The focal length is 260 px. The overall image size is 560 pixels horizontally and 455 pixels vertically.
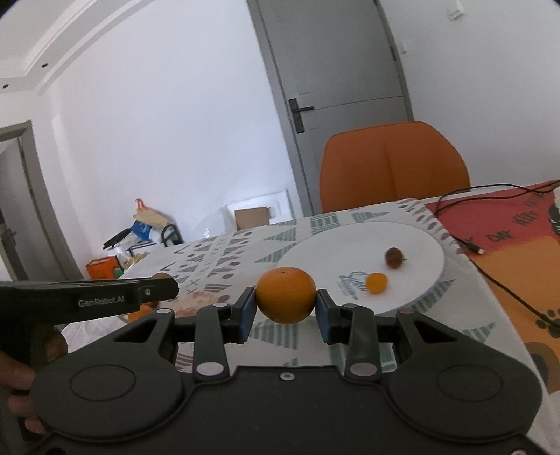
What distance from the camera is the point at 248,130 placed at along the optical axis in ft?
5.438

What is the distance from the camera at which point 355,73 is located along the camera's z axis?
1.432m

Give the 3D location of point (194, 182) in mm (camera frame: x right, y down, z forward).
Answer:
(-696, -365, 1837)

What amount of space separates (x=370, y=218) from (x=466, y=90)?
87.8 cm

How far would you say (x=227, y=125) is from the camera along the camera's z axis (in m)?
1.657

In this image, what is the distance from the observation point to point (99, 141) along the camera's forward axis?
5.810 feet

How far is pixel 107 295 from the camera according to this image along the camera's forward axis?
118 millimetres

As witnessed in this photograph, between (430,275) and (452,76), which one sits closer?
(430,275)

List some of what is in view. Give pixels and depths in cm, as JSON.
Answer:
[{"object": "small orange fruit", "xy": [376, 282], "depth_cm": 27.6}, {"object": "white plate", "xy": [420, 245], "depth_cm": 29.9}, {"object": "red mat", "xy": [508, 228], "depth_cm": 31.8}, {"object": "dark reddish-brown fruit", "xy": [394, 257], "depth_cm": 30.5}]

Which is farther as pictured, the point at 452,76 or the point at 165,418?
the point at 452,76

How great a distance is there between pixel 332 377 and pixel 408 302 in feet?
0.596

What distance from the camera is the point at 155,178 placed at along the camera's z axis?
185.5 centimetres

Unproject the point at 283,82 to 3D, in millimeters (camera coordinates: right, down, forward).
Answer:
(-27, -972, 1505)

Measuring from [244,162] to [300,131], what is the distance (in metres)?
0.439

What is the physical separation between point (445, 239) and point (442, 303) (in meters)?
0.116

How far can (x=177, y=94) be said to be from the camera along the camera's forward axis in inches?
62.79

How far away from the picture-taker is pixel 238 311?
10.2 centimetres

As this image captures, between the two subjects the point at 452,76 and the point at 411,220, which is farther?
the point at 452,76
